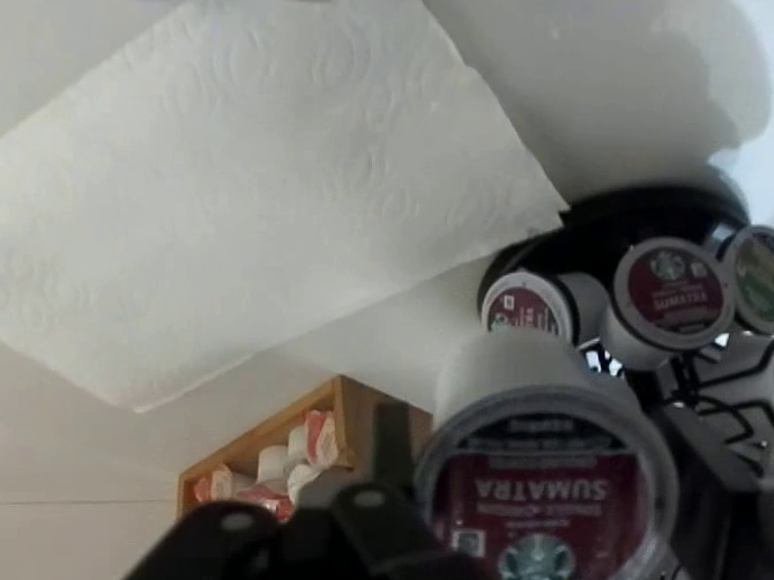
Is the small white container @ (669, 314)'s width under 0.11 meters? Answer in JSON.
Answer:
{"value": true}
